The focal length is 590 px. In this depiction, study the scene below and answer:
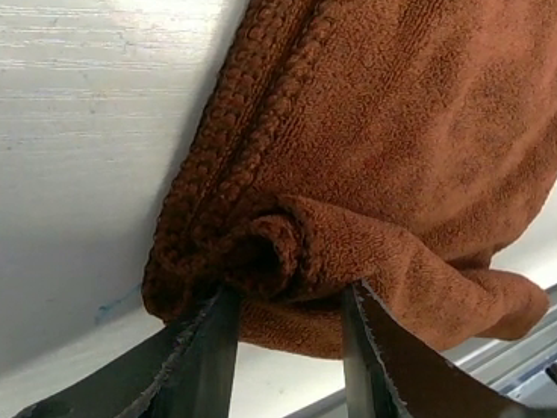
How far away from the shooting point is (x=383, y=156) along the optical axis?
14.8 centimetres

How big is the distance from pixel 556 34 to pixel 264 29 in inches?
3.84

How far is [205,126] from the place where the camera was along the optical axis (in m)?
0.125

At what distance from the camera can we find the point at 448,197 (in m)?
0.175

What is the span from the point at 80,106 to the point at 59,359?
2.53 inches

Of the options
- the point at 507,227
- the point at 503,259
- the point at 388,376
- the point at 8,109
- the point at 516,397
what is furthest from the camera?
the point at 516,397

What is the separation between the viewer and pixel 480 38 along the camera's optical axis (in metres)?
0.144

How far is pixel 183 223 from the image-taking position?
0.131m

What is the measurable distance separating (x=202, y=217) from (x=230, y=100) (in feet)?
0.086

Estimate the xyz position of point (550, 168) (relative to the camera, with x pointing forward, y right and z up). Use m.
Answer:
(0.201, 0.096, 0.014)

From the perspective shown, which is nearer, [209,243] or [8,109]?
[8,109]

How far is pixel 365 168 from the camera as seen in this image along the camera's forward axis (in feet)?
0.480

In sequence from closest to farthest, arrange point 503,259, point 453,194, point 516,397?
point 453,194
point 503,259
point 516,397

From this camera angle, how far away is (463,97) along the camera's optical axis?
153 millimetres

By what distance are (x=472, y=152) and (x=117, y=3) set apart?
0.361ft

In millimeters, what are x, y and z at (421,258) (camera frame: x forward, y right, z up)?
(165, 41, -14)

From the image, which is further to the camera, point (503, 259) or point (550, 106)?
point (503, 259)

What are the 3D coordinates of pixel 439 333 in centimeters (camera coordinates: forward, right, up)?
(18.9, 5.2, -4.0)

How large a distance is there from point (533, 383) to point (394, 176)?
1.050ft

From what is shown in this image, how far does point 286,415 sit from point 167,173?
0.131 metres

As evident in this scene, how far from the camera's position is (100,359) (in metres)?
0.151

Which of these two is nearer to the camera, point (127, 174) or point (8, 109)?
point (8, 109)

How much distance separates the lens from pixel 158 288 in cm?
14.2
